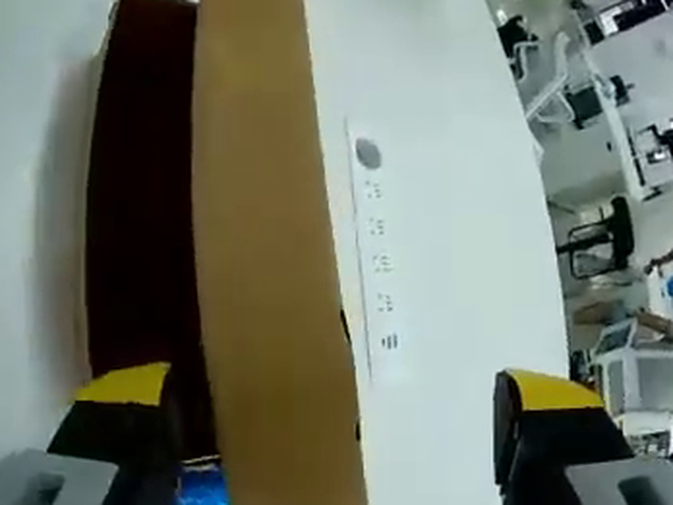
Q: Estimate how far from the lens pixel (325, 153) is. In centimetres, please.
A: 41.8 centimetres
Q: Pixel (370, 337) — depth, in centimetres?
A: 41.1 centimetres
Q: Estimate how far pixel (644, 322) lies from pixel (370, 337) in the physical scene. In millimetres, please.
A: 2422 millimetres
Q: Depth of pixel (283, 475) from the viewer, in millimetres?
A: 96 millimetres
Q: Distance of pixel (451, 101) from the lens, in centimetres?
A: 63.4 centimetres
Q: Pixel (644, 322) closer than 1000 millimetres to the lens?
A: no
